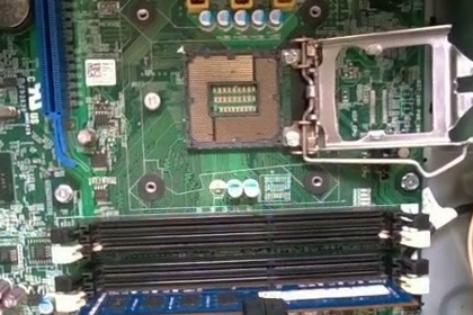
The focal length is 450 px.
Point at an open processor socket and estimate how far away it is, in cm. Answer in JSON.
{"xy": [235, 97], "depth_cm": 19.5}
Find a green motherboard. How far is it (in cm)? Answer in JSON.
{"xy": [142, 163], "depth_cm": 19.8}
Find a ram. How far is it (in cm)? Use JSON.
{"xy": [175, 303], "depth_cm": 18.2}
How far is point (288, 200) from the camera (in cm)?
20.2
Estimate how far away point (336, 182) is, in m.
0.20
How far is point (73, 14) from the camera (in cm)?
18.9
